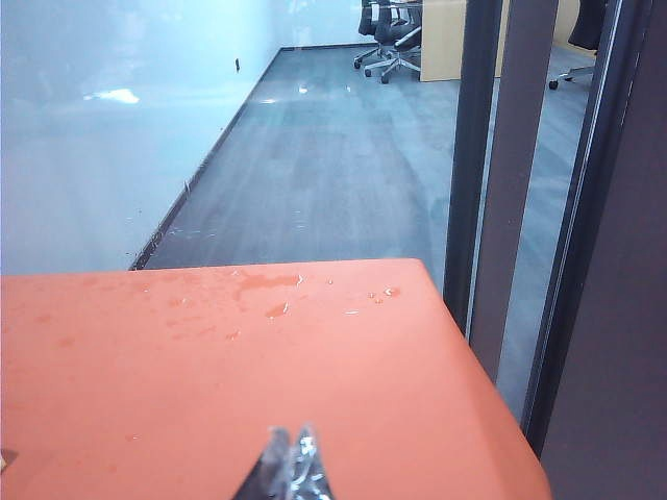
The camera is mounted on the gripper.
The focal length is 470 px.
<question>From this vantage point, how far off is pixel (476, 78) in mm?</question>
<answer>Pixel (476, 78) sits about 482mm away.</answer>
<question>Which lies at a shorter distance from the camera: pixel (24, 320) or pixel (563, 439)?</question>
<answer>The closer one is pixel (24, 320).</answer>
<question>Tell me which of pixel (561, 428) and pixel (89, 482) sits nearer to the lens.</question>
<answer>The nearer one is pixel (89, 482).</answer>
